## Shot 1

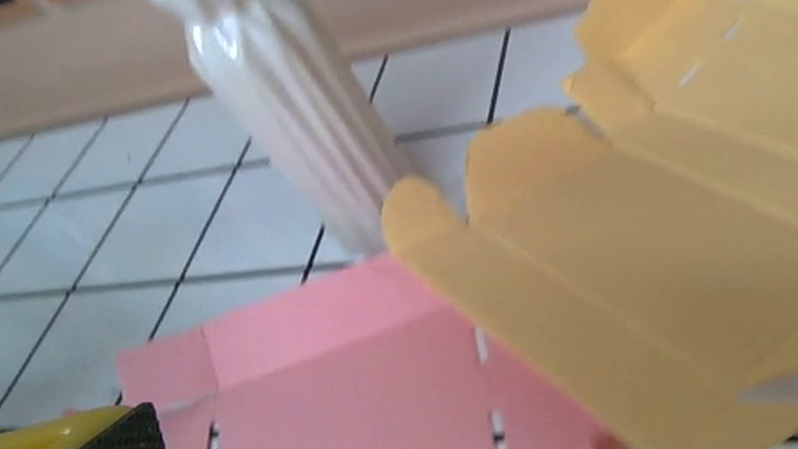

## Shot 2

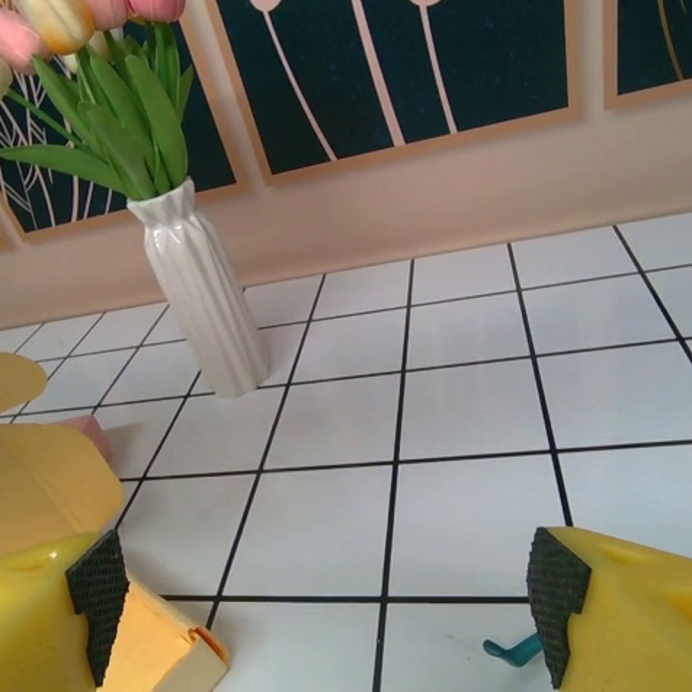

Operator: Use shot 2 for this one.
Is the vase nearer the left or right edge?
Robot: Left
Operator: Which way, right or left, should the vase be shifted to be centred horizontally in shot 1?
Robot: Right
